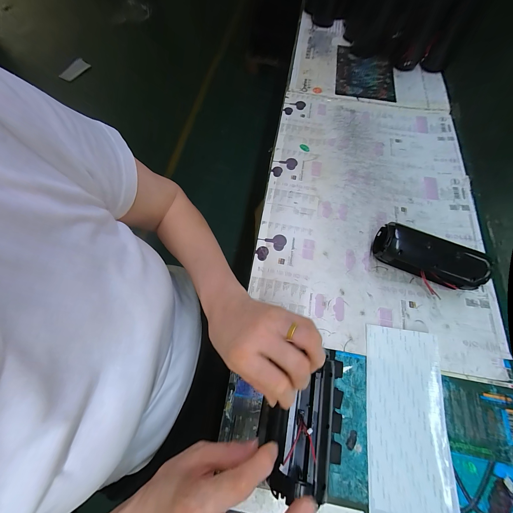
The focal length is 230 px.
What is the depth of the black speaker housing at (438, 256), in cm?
35.0
